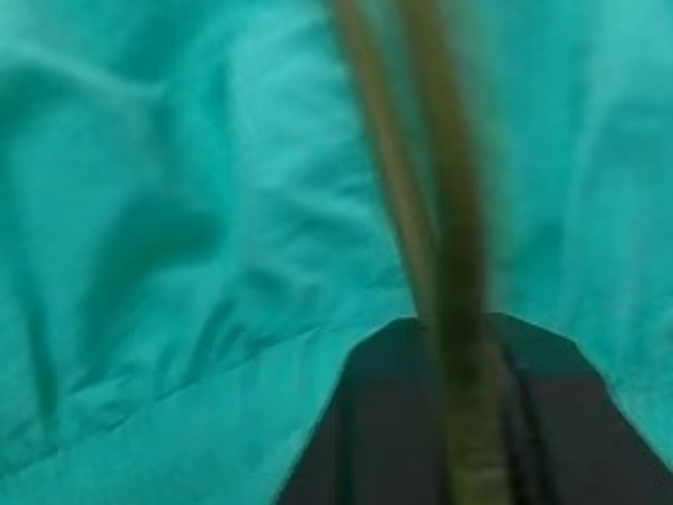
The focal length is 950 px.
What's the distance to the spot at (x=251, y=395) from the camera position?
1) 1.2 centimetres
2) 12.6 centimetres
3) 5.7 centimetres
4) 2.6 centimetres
2) 12.6 centimetres

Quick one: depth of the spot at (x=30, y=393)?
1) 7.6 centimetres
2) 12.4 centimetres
2) 12.4 centimetres

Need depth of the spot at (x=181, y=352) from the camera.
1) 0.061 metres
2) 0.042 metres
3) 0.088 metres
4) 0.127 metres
4) 0.127 metres

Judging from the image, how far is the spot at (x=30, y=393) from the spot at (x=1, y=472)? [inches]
0.4 inches

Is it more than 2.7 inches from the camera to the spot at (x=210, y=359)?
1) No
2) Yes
2) Yes

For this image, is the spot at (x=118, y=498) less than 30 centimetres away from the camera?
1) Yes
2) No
1) Yes

